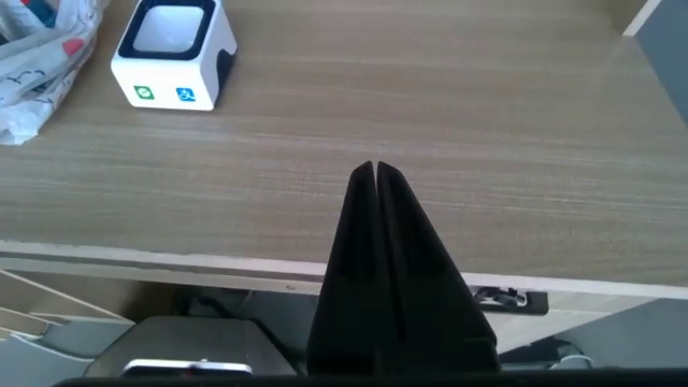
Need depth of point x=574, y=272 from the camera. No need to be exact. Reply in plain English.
Point x=574, y=272 sits about 12 in away.

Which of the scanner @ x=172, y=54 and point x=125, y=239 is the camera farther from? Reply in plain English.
The scanner @ x=172, y=54 is the farther one.

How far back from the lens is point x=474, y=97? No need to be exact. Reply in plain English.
Maybe 16 in.

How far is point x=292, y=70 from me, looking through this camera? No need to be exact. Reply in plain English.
It's roughly 17 in from the lens.

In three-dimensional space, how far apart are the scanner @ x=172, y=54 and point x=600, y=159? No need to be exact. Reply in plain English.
They're about 18 in apart.

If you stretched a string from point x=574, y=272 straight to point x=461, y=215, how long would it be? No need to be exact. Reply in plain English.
It's about 4 in.

